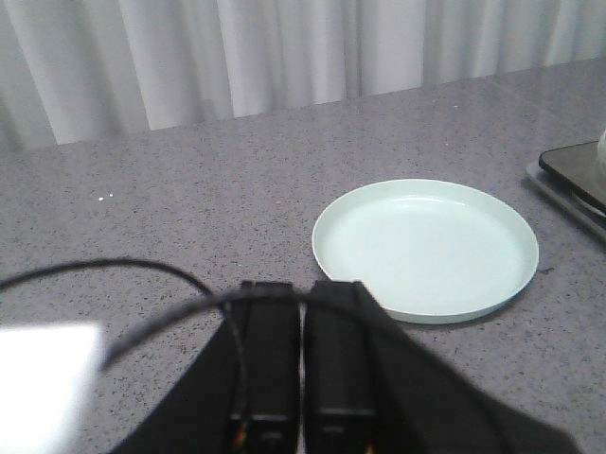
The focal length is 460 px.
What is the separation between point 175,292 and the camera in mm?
395

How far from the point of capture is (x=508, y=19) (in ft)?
2.46

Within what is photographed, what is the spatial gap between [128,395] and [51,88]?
0.49 m

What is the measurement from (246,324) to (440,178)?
45.0 cm

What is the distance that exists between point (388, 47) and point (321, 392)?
70.4cm

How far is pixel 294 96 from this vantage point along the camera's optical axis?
740 millimetres

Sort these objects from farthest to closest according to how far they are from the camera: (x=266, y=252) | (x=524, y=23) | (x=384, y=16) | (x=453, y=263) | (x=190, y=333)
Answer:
(x=524, y=23), (x=384, y=16), (x=266, y=252), (x=453, y=263), (x=190, y=333)

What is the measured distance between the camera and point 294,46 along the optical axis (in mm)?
702

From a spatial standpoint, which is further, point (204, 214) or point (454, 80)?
point (454, 80)

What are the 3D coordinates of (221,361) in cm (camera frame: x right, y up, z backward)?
(-1.4, -2.6, -7.8)

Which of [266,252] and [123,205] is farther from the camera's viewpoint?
[123,205]

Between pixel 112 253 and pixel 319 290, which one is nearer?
pixel 319 290

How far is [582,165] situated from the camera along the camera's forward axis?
16.99 inches

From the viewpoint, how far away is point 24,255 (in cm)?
46.1

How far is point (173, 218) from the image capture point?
1.611 ft

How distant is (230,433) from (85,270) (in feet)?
1.35

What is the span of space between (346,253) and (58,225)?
0.31 m

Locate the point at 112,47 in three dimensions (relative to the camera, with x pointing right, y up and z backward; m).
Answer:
(-0.268, 0.222, -0.654)

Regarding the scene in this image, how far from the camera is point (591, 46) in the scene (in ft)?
2.66

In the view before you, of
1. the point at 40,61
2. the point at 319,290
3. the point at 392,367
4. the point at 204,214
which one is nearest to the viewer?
the point at 392,367

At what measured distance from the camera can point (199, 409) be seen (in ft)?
0.22

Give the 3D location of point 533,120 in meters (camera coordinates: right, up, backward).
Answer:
(0.298, 0.111, -0.608)

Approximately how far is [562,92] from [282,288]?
2.337 ft
